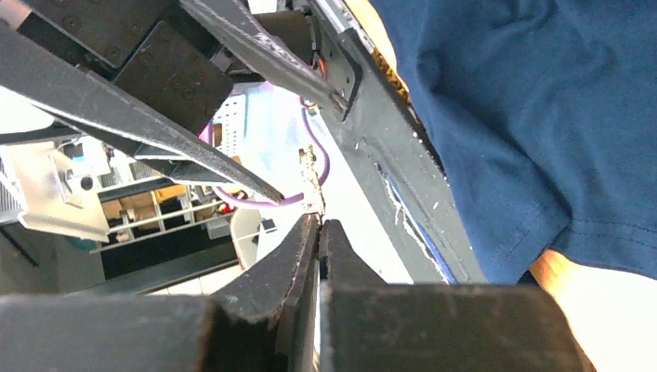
Tell me: the point at <257, 33> or the point at <399, 180>, which is nearer the camera?
point at <257, 33>
Range to the point at <242, 181>, in centimeters?
15.2
The point at <276, 239> closer than 200 centimetres to the lens? True or false?
True.
Is the point at <249, 93> nearer to the point the photo was taken from than the point at <57, 252>? True or false?
True.
Calculate the distance from the point at <249, 93> to the point at <57, 252>. In centimeters, please.
463.3
Please report the distance between the lens and the point at <155, 256>. In centimeters, please.
475.0
In three-dimensional space, how far apart are the point at <276, 239> and the point at <155, 256>, in centimeters?
442.8
